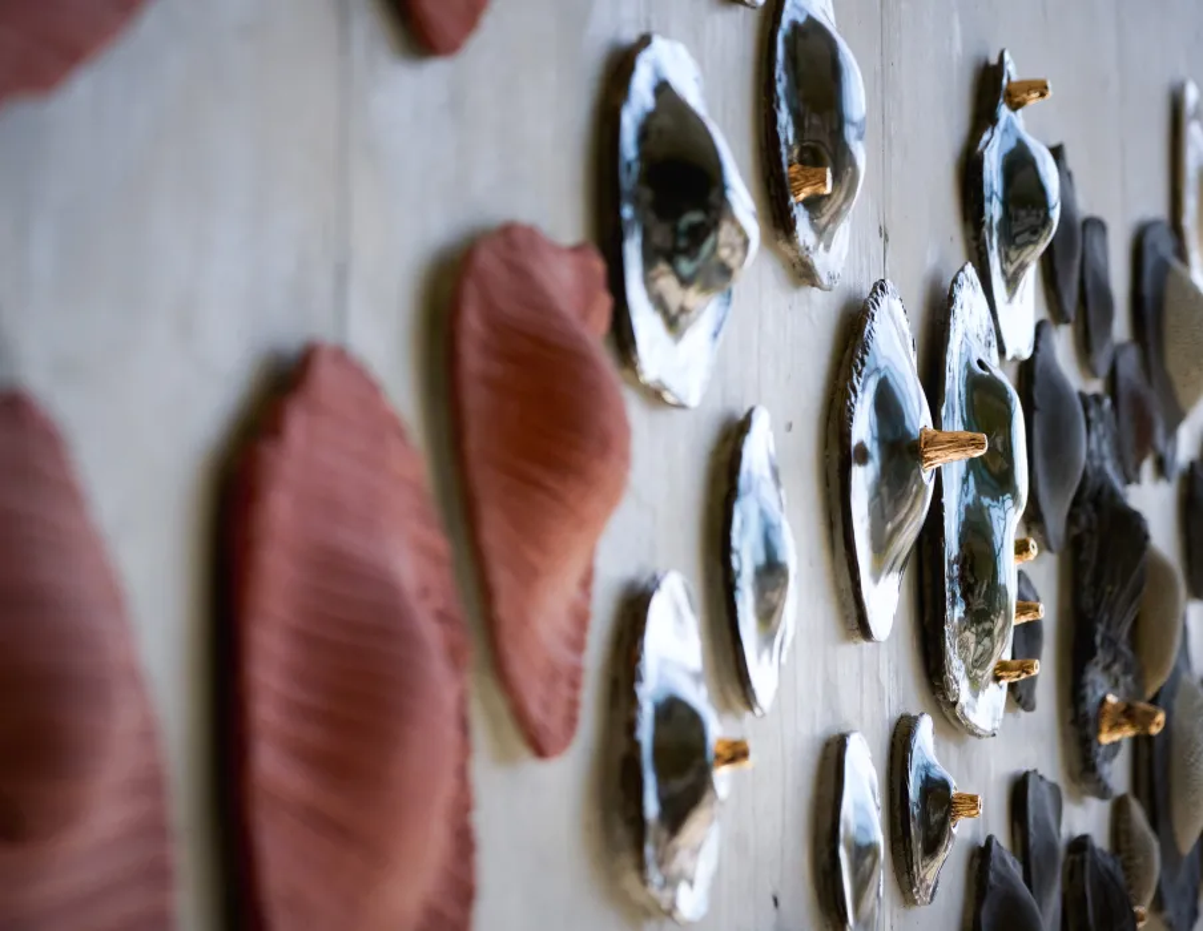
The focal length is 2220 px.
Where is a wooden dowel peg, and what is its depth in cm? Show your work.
Pixel: (949, 447)
Endpoints: (920, 450), (989, 443)
Apparent size = sqrt((989 - 920)^2 + (450 - 443)^2) = 69 px
Real size ≈ 4.3 cm
Distance from the camera = focal length * real size / apparent size = 2220 * 4.3 / 69 = 138.3 cm
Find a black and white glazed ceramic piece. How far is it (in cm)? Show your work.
Pixel: (974, 520)
Endpoints: (970, 732), (974, 273)
Apparent size = sqrt((974 - 970)^2 + (732 - 273)^2) = 459 px
Real size ≈ 31.2 cm
Distance from the camera = focal length * real size / apparent size = 2220 * 31.2 / 459 = 150.9 cm
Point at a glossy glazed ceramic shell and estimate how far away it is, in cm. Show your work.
Pixel: (676, 222)
Endpoints: (666, 39), (684, 406)
Apparent size = sqrt((684 - 666)^2 + (406 - 39)^2) = 367 px
Real size ≈ 18.4 cm
Distance from the camera = focal length * real size / apparent size = 2220 * 18.4 / 367 = 111.3 cm
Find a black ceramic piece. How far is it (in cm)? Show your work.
Pixel: (1103, 593)
Endpoints: (1099, 797), (1103, 398)
Apparent size = sqrt((1103 - 1099)^2 + (797 - 398)^2) = 399 px
Real size ≈ 32.0 cm
Distance from the camera = focal length * real size / apparent size = 2220 * 32.0 / 399 = 178.0 cm
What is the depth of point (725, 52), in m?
1.213
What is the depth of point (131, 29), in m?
0.866
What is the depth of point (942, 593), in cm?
145.8
